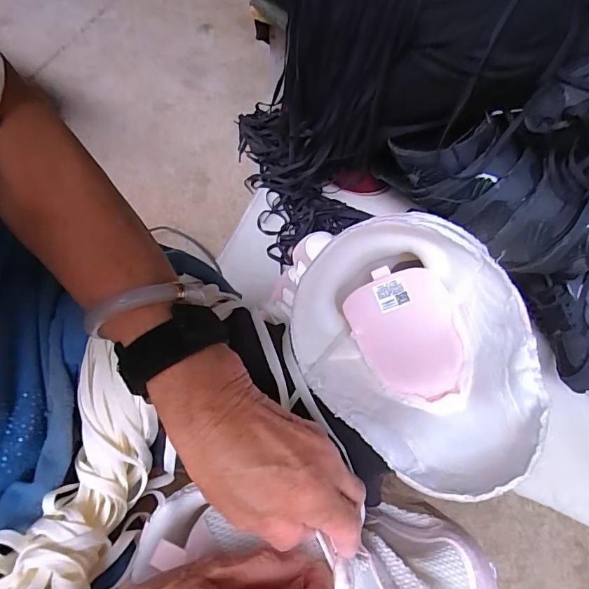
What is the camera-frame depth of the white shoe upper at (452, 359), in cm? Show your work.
Edges: (420, 211), (420, 492)
Physical size parallel to the image plane ≈ 20.2 cm
Size in the image = 492 - 211 = 281 px
Focal length ≈ 420 px
Depth = focal length · physical size / size in the image = 420 · 20.2 / 281 = 30.2 cm
